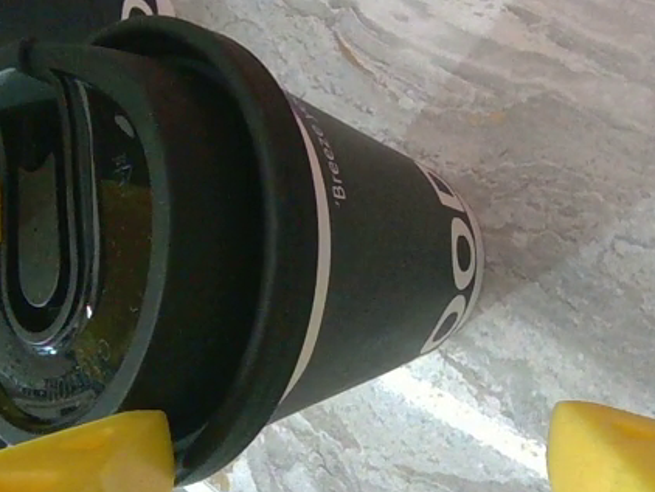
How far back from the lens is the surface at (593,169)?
Roughly 166 mm from the viewpoint.

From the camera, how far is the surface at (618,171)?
Maybe 162 mm.

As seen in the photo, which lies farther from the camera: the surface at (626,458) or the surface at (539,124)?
The surface at (539,124) is further away.

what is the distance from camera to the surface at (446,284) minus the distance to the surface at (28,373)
The surface at (446,284) is farther by 45 mm.

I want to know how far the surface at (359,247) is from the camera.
The surface at (359,247) sits about 109 mm away.

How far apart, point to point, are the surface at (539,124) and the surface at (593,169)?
The distance is about 21 mm.

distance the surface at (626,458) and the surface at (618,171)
~111 mm

